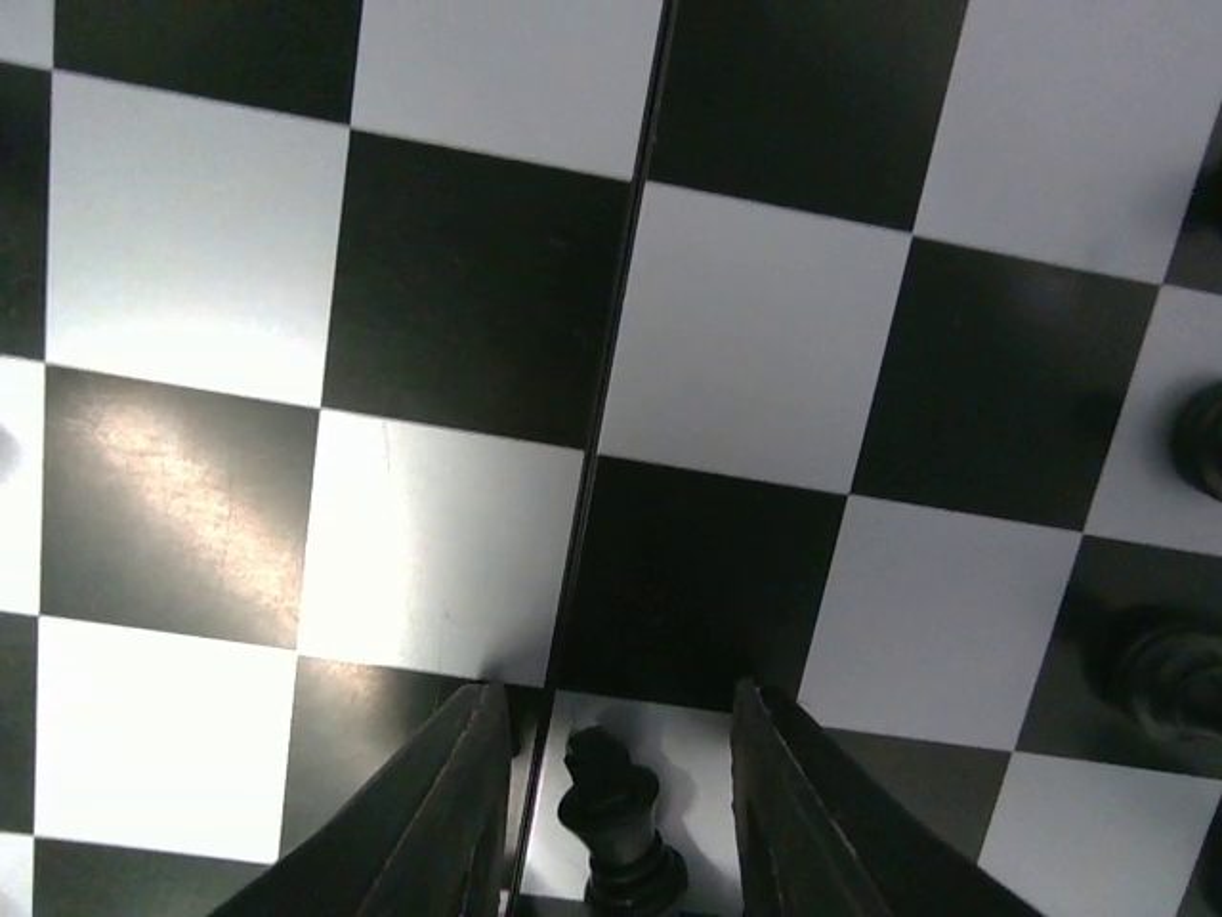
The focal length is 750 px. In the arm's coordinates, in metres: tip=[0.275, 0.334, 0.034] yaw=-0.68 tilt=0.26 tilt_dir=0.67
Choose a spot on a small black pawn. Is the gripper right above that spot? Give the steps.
Small black pawn: at (1198, 425)
Going straight down, the gripper lands at: (618, 718)
Offset right in the picture ≈ 0.070 m
Offset up in the picture ≈ 0.039 m
Picture right, in the arm's axes = (cos(yaw), sin(yaw)) = (cos(-0.68), sin(-0.68)) = (0.778, -0.629)
Picture up, in the arm's axes = (-sin(yaw), cos(yaw)) = (0.629, 0.778)
Move = offset right * picture right + offset up * picture up = 0.070 * (0.778, -0.629) + 0.039 * (0.629, 0.778) = (0.079, -0.014) m
New position = tip + move = (0.275, 0.334) + (0.079, -0.014) = (0.354, 0.320) m
Distance to move = sqrt(0.079^2 + (-0.014)^2) = 0.080 m
Lined up (within 0.02 m)? 0.080 >= 0.02, so no
